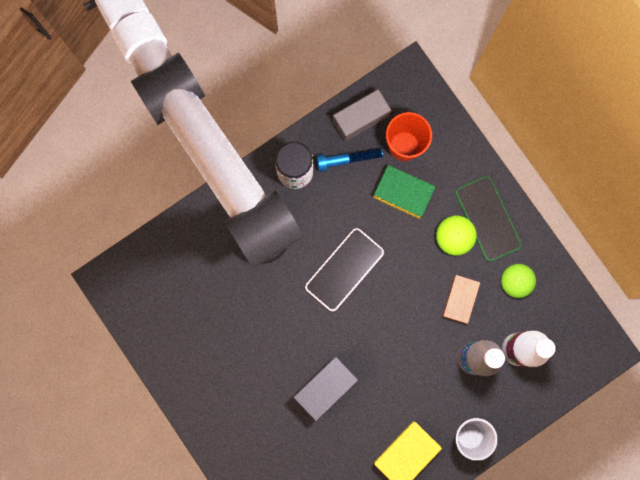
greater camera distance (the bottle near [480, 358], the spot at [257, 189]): the bottle near [480, 358]
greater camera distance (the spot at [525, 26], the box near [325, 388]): the spot at [525, 26]
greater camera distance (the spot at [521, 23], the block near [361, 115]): the spot at [521, 23]
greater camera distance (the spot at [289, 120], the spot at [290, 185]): the spot at [289, 120]
